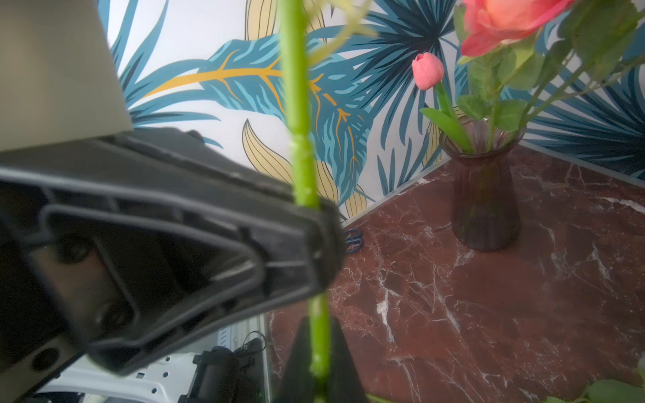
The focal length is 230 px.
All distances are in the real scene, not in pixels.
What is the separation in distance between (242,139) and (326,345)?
484mm

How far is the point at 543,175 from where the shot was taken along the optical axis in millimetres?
455

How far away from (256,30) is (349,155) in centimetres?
31.6

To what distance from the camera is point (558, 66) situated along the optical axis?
17.7 cm

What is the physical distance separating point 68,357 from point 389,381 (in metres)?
0.405

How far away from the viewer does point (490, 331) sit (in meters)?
0.337

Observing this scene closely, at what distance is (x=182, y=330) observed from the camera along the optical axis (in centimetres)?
6.3

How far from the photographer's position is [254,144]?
50.5 cm

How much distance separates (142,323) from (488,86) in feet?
1.009

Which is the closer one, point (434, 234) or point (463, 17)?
point (463, 17)

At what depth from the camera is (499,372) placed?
0.305m

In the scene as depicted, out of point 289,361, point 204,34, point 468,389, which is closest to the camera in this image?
point 289,361

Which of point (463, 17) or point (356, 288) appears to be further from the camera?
point (356, 288)

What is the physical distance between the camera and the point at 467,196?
36.8cm

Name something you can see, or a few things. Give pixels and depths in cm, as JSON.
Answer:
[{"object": "dark purple vase", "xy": [482, 202], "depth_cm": 36.1}]

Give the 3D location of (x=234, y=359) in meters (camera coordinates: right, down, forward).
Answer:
(-0.131, 0.241, 0.363)

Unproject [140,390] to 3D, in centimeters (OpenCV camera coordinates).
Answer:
(-23.1, 23.6, 29.8)

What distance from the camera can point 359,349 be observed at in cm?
40.1
